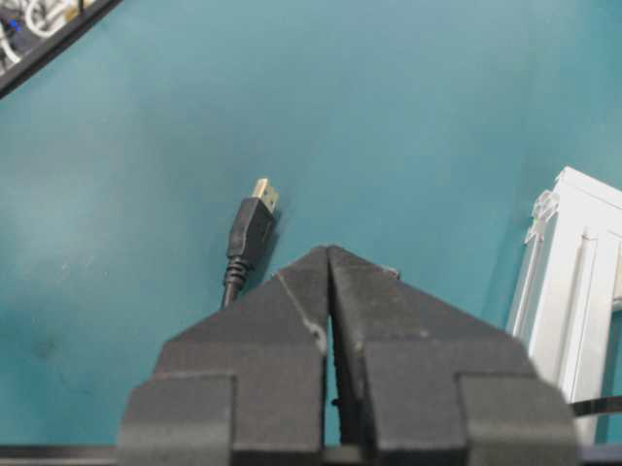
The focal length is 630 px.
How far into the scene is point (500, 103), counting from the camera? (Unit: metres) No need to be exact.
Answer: about 0.34 m
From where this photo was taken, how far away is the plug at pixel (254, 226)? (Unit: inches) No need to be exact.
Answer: about 10 in
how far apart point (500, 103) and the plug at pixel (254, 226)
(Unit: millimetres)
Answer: about 171 mm
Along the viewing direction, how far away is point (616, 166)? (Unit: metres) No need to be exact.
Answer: about 0.33 m
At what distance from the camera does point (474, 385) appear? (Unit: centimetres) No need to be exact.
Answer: about 7 cm
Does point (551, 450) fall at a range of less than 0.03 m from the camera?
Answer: no
